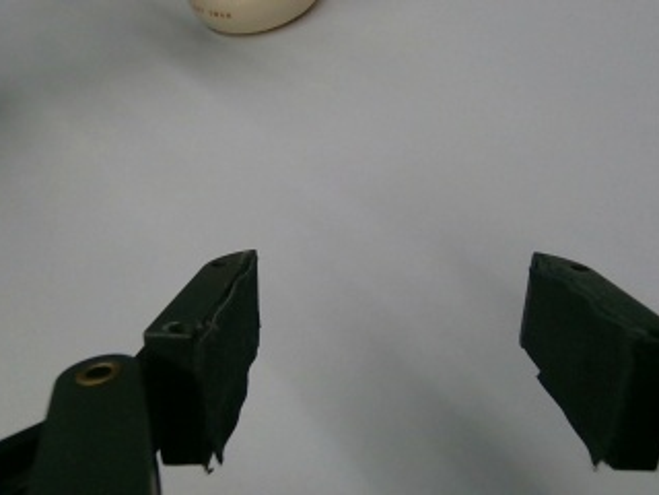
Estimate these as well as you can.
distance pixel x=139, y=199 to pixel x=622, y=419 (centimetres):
24.9
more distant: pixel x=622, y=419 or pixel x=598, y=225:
pixel x=598, y=225
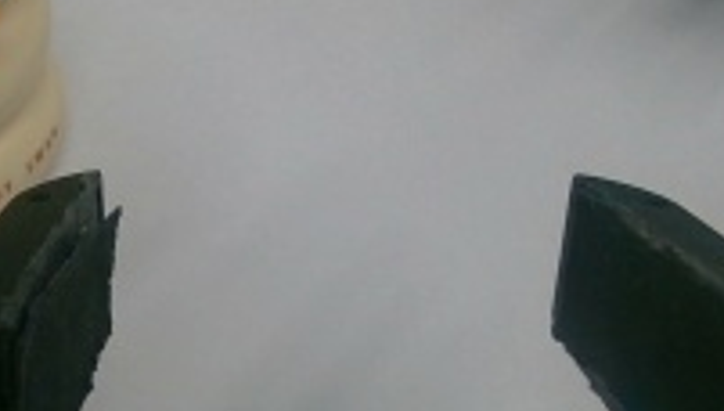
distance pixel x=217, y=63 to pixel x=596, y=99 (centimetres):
14.0
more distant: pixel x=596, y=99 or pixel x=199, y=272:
pixel x=596, y=99
